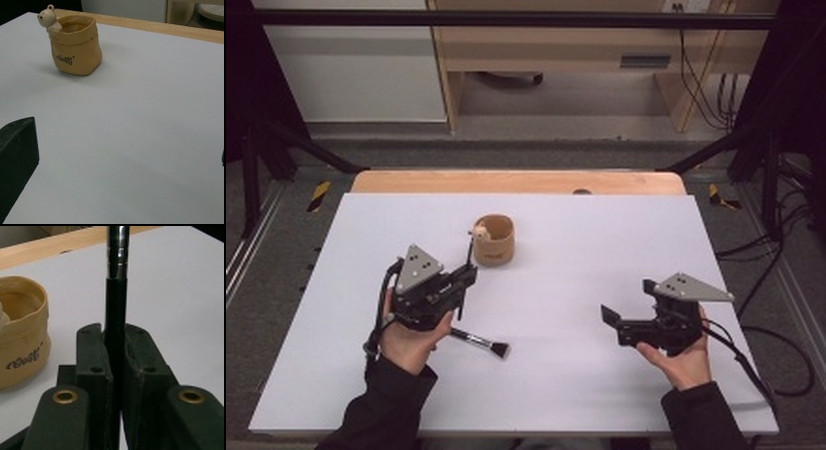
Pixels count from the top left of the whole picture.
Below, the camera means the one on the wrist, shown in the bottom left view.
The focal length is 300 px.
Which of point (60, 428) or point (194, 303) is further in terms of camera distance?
point (194, 303)

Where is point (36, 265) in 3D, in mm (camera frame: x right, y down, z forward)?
(-112, -107, 435)

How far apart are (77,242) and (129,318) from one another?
24.3 cm

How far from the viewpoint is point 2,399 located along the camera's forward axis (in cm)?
26.6

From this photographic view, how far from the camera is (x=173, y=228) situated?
596 mm

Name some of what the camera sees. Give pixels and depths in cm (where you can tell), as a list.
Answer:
- thin black makeup brush (115, 283)
- tan pouch-shaped cup (4, 335): 23.0 cm

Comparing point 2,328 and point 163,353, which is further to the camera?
point 163,353

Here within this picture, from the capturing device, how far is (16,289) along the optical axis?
0.278 meters

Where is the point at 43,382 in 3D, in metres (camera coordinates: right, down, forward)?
(-0.066, 0.043, 0.286)

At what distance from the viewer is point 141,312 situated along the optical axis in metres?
0.386

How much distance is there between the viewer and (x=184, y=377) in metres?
0.318

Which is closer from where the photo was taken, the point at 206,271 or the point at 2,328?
the point at 2,328

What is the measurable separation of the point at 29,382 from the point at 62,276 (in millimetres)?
190

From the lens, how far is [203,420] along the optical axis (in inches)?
2.57

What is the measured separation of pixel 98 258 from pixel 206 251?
195mm

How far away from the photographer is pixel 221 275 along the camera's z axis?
0.481 m

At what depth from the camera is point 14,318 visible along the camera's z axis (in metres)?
0.296

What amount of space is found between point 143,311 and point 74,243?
0.762 feet
